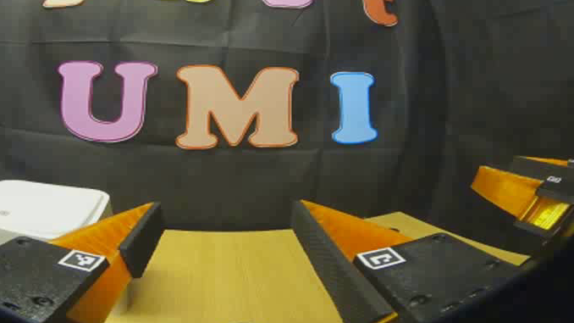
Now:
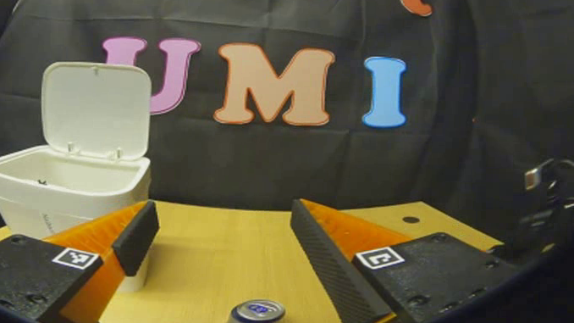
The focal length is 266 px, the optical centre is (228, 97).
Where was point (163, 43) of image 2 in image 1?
[119, 67]
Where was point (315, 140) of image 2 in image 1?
[284, 161]
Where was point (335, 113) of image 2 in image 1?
[303, 132]
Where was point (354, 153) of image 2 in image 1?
[326, 172]
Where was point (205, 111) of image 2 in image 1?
[167, 137]
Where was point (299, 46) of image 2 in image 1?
[261, 65]
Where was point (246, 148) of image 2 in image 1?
[213, 173]
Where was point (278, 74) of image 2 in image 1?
[240, 95]
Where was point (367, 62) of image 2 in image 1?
[333, 78]
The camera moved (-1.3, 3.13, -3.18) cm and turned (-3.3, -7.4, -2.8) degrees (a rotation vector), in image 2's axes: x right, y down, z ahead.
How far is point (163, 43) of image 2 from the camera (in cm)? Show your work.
In image 1: (119, 67)
Lens distortion: too large to triangulate
Depth by eye ≈ 77.3 cm
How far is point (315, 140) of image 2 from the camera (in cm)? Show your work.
In image 1: (284, 161)
Lens distortion: too large to triangulate
Depth by eye ≈ 73.8 cm
